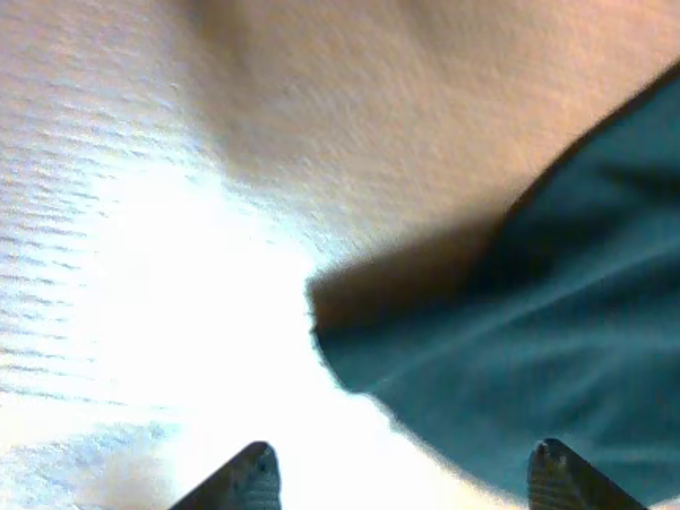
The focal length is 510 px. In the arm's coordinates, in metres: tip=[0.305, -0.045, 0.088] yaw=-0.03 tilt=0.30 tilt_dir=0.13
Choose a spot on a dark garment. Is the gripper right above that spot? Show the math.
Dark garment: at (671, 332)
Spot straight below the gripper: (320, 270)
Error right in the picture ≈ 0.152 m
Error up in the picture ≈ -0.040 m
Picture right, in the arm's axes = (cos(yaw), sin(yaw)) = (cos(-0.03), sin(-0.03)) = (1.000, -0.030)
Picture up, in the arm's axes = (-sin(yaw), cos(yaw)) = (0.030, 1.000)
Move = error right × picture right + error up × picture up = 0.152 × (1.000, -0.030) + (-0.040) × (0.030, 1.000) = (0.151, -0.045) m
Target = tip + move = (0.305, -0.045) + (0.151, -0.045) = (0.456, -0.090) m
Length of the move = √(0.151² + (-0.045)²) = 0.158 m
Lined up (within 0.02 m)? 0.158 ≥ 0.02, so no
